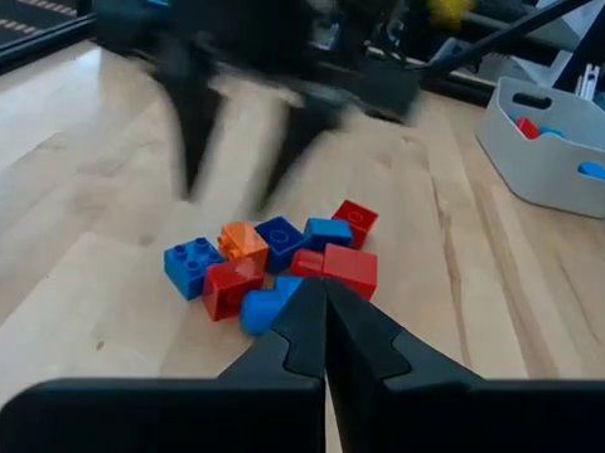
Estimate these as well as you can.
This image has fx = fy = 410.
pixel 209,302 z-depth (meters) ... 0.25
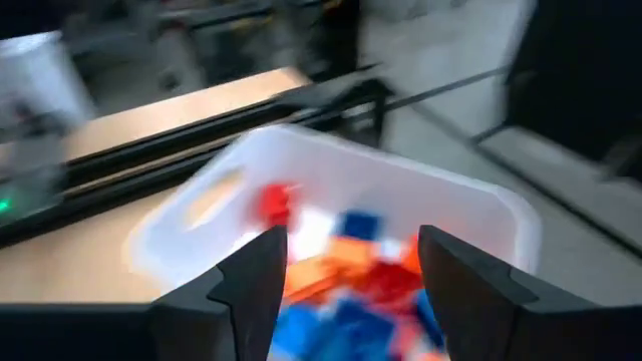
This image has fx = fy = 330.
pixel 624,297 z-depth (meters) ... 1.07
